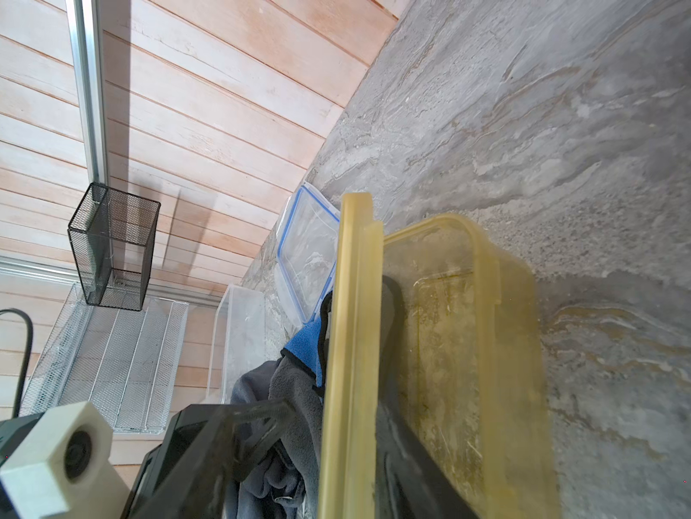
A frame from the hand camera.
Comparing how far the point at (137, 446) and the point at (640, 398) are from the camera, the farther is the point at (137, 446).
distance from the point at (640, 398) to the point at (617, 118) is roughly 5 inches
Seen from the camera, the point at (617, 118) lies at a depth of 7 inches.
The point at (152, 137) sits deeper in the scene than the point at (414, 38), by 7 inches.
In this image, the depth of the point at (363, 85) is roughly 17 inches.
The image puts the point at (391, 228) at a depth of 13 inches.
